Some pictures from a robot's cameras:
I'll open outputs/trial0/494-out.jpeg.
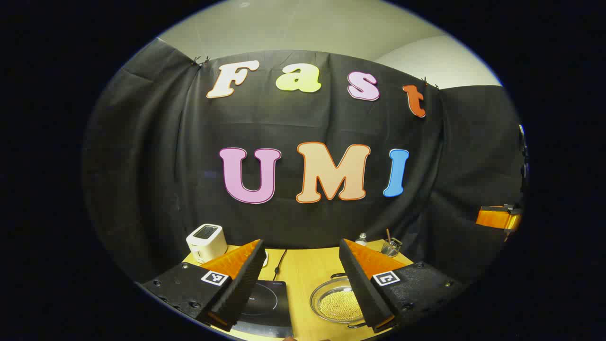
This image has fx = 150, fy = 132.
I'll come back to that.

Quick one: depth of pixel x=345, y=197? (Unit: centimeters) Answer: Around 67.7 cm.
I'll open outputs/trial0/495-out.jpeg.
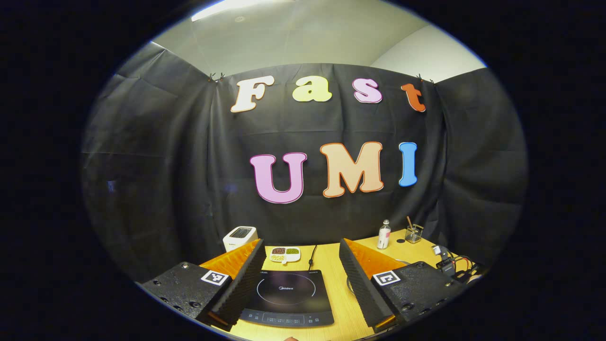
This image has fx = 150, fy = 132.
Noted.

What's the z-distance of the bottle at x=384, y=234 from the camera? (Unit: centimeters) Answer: Around 59.7 cm.
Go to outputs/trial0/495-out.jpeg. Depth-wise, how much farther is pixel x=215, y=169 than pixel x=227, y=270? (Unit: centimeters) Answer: Around 70.3 cm.
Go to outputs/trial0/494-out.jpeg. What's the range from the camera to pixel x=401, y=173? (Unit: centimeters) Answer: Around 68.1 cm.
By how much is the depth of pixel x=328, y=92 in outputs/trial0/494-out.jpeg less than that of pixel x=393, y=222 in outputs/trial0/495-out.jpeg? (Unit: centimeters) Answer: 12.6 cm.
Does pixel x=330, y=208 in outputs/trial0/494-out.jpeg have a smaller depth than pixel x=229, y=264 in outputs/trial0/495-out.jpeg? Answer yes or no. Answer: No.
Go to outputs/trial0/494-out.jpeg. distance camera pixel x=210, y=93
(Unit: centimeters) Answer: Around 60.9 cm.
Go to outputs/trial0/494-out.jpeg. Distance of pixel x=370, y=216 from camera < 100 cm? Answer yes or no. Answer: Yes.
